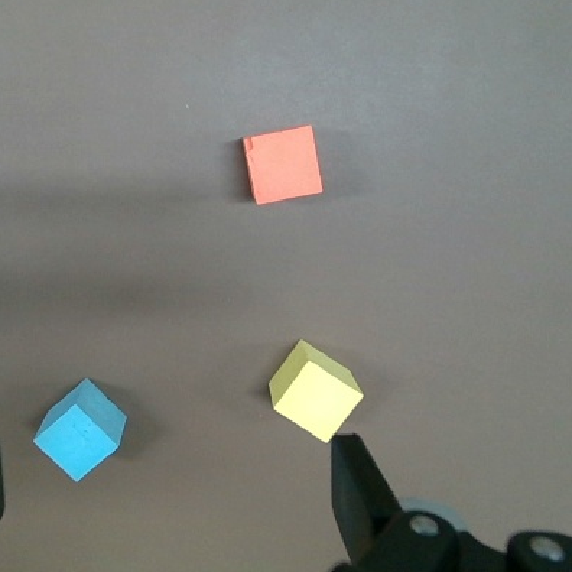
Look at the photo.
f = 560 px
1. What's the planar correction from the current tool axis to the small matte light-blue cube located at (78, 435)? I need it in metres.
The gripper should go 0.108 metres left and 0.172 metres down.
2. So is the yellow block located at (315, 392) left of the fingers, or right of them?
The answer is right.
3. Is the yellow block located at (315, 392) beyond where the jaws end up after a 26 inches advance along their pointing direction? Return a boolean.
False
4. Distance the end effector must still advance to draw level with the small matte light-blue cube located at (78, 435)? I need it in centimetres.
35.7 centimetres from the fingertips.
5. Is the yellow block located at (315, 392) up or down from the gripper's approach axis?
To aim directly at the yellow block located at (315, 392), the end effector must shift, in its own frame, down.
